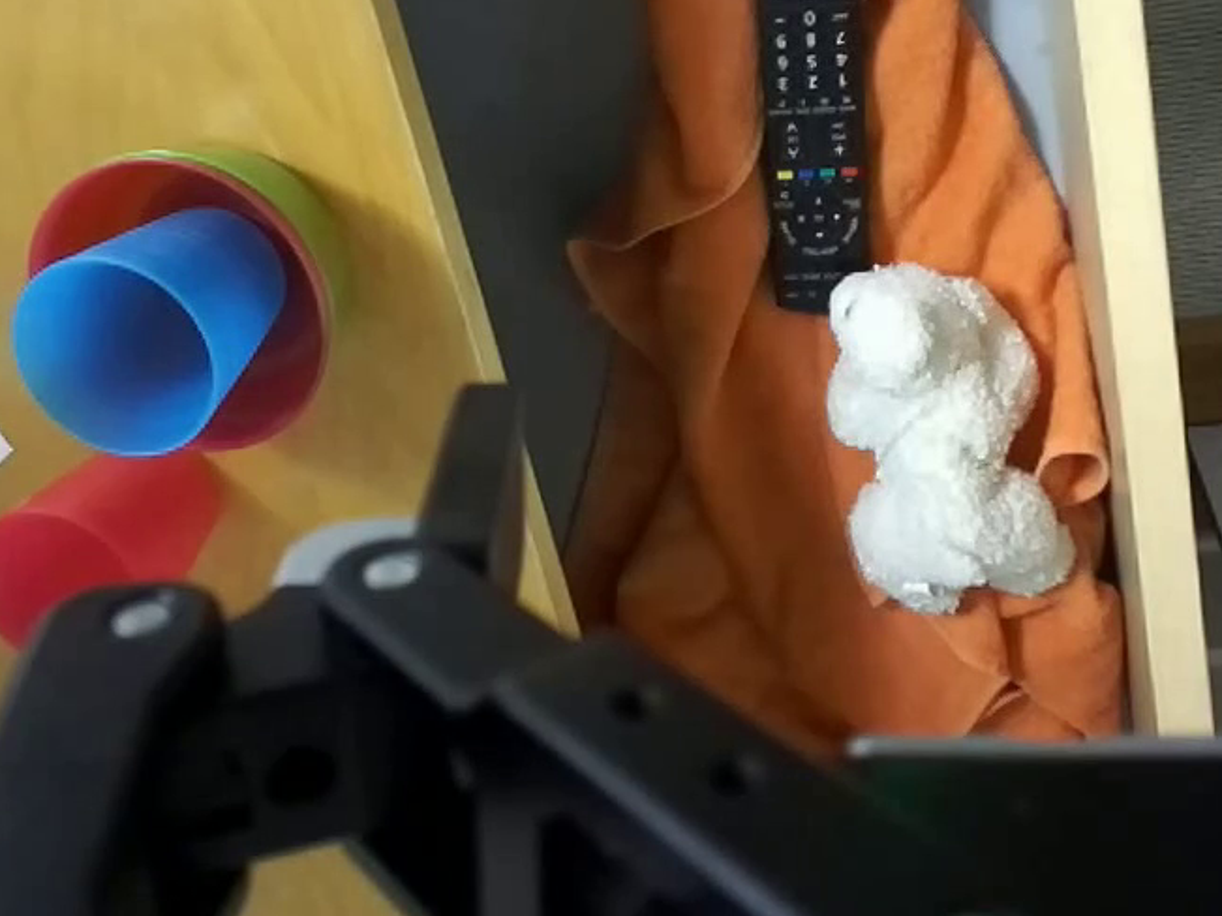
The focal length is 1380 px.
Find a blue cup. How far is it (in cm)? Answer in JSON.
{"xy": [113, 366], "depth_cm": 50.8}
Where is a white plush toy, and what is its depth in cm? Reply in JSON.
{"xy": [930, 391], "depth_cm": 66.1}
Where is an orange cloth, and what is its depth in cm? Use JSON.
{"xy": [721, 485], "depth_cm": 77.8}
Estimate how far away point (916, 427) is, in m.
0.668
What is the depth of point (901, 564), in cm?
67.9
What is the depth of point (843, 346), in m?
0.680
